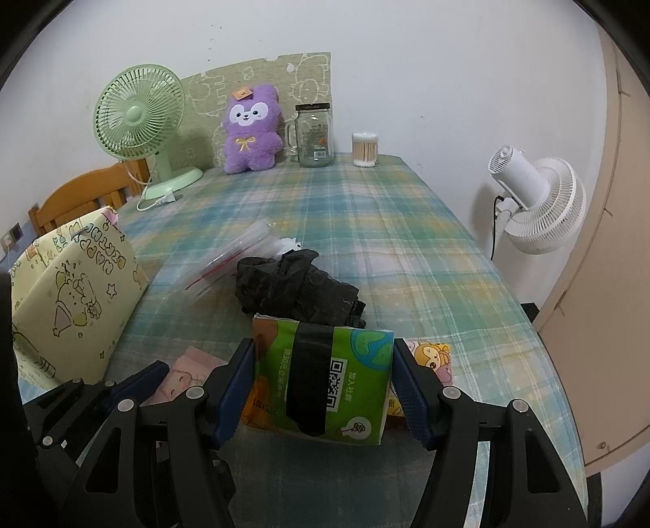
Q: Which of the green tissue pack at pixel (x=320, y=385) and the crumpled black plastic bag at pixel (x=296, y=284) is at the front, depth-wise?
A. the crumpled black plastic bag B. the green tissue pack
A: B
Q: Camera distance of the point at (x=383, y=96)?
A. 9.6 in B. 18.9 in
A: B
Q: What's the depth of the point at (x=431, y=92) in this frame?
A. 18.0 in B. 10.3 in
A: A
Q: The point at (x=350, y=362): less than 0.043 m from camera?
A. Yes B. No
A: B
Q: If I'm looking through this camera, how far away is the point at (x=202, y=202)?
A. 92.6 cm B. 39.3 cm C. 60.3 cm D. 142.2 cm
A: B
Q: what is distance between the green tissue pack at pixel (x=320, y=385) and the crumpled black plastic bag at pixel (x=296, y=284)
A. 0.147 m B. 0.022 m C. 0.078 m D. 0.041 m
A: C
